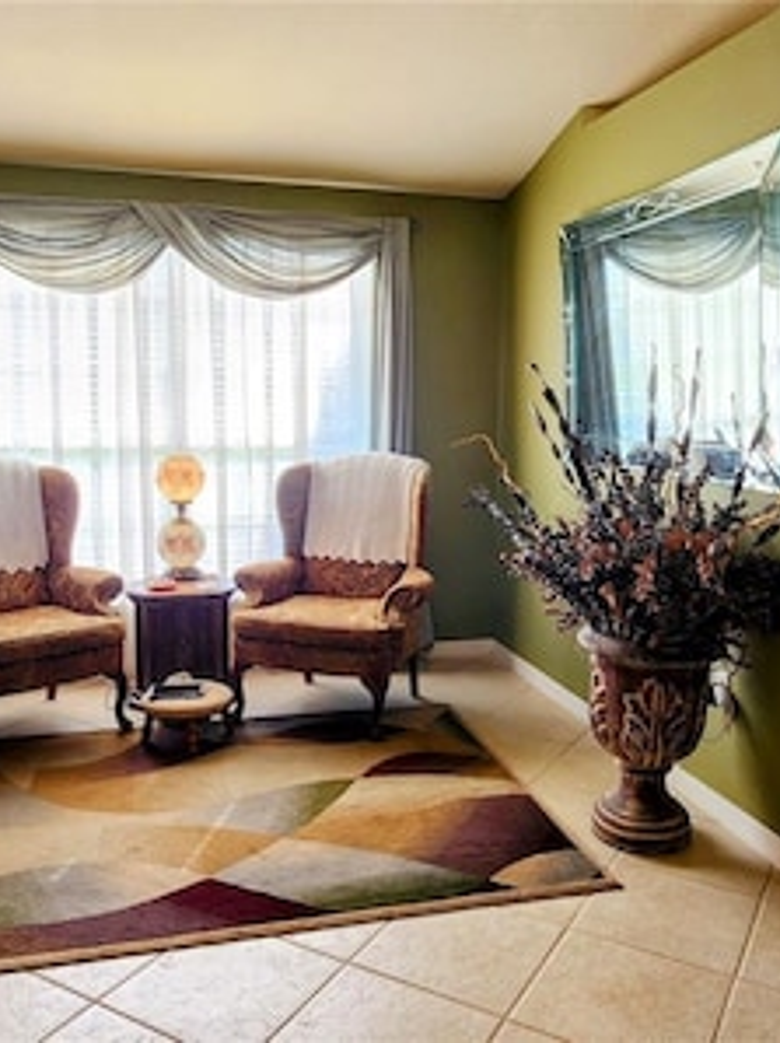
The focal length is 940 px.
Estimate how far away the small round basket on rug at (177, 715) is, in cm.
344.9
